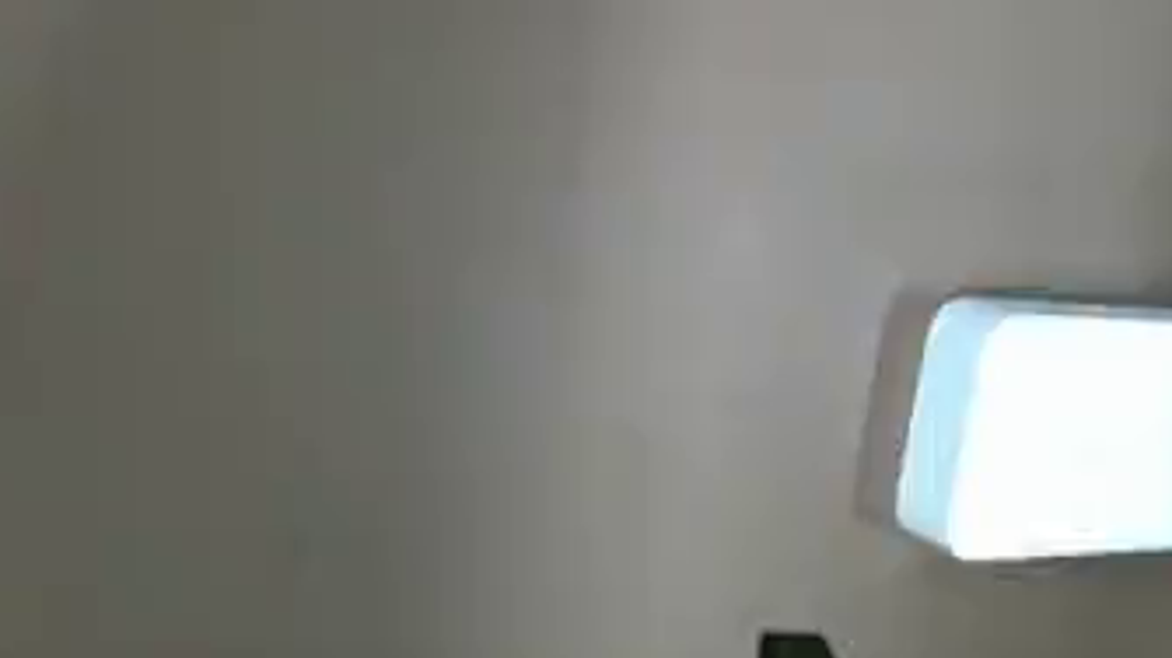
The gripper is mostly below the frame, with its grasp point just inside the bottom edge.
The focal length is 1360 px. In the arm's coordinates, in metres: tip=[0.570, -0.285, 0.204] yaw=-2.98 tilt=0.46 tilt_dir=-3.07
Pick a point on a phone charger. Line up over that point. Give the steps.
Phone charger: at (1075, 428)
Going straight down, the gripper lands at: (56, 291)
Offset right in the picture ~ 0.335 m
Offset up in the picture ~ -0.078 m
Picture right, in the arm's axes = (cos(yaw), sin(yaw)) = (cos(-2.98), sin(-2.98)) = (-0.987, -0.161)
Picture up, in the arm's axes = (-sin(yaw), cos(yaw)) = (0.161, -0.987)
Move = offset right * picture right + offset up * picture up = 0.335 * (-0.987, -0.161) + (-0.078) * (0.161, -0.987) = (-0.343, 0.023) m
Goal = tip + move = (0.570, -0.285) + (-0.343, 0.023) = (0.227, -0.262) m
Distance to move = sqrt((-0.343)**2 + 0.023**2) = 0.344 m
Lined up to begin with (within 0.02 m)? 0.344 >= 0.02, so no
